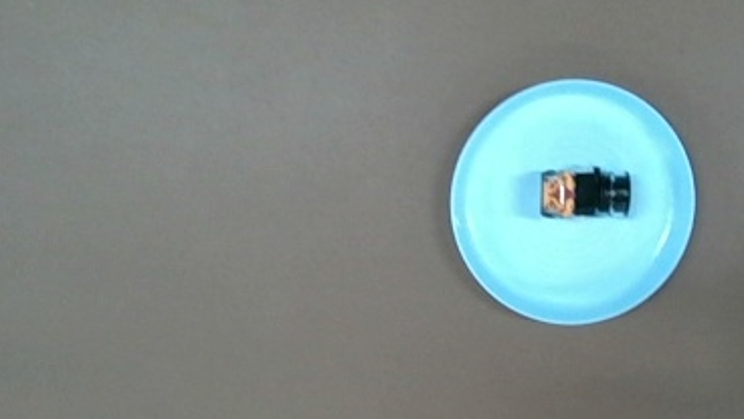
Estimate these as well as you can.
Input: Could a parallel gripper set to 30 centimeters close around the light blue plate?
Output: yep
